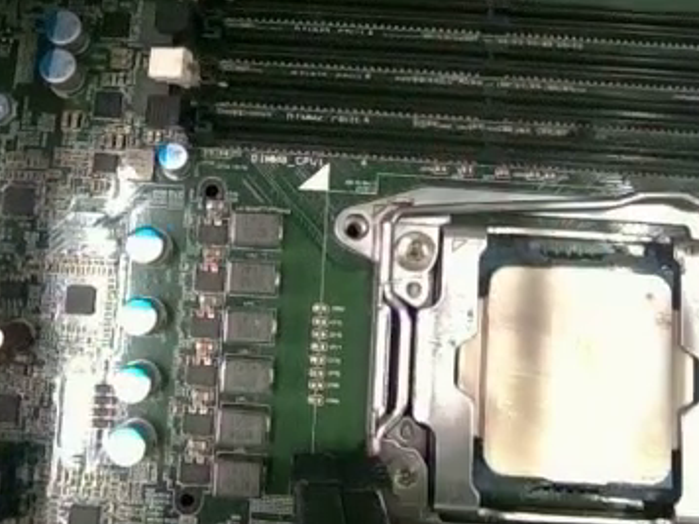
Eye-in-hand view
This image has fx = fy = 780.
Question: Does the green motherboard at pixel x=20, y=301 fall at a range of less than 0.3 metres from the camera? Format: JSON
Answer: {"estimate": true}

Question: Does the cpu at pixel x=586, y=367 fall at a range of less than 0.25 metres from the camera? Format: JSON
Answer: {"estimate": true}

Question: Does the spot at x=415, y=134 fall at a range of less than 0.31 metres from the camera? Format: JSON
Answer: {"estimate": true}

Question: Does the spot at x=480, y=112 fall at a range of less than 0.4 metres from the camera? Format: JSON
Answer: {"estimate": true}

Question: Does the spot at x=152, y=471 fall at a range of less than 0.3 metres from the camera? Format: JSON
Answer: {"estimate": true}

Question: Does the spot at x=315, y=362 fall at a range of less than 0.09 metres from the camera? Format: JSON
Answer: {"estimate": false}

